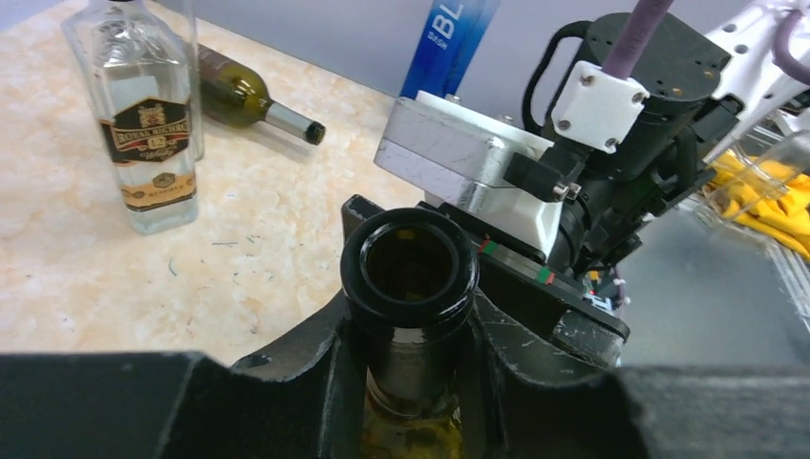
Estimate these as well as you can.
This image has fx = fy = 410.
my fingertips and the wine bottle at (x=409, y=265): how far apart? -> 4.1 centimetres
